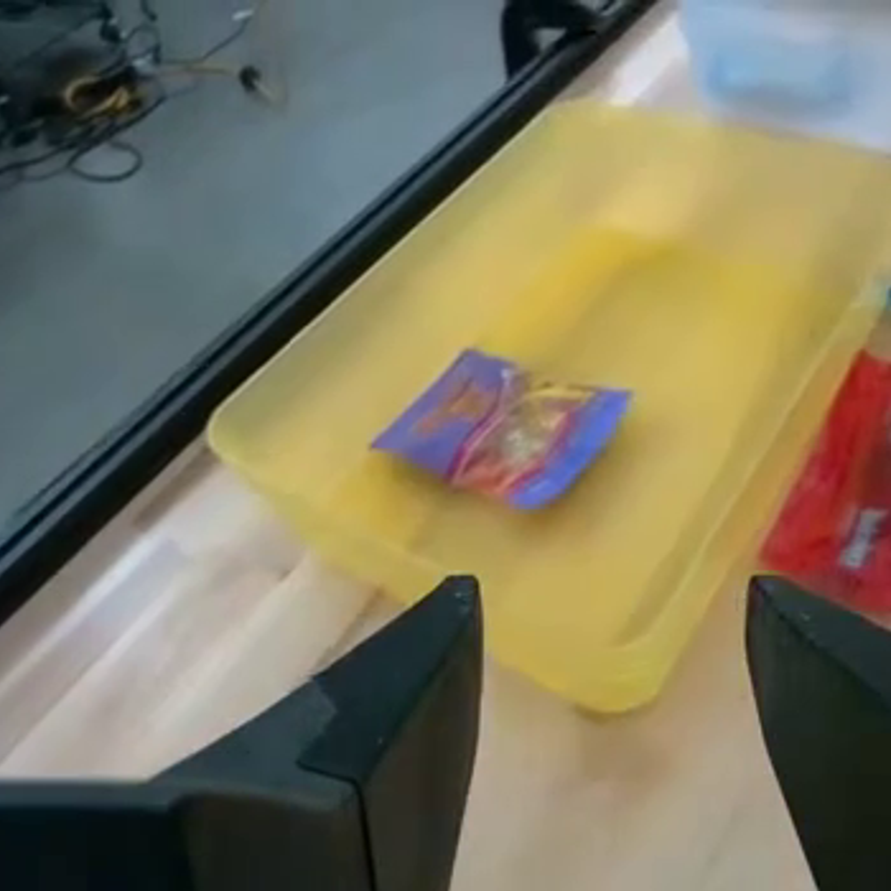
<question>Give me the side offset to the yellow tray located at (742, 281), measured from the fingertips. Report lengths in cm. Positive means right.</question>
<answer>+8.7</answer>
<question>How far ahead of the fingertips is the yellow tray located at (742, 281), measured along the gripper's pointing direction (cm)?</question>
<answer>31.6</answer>
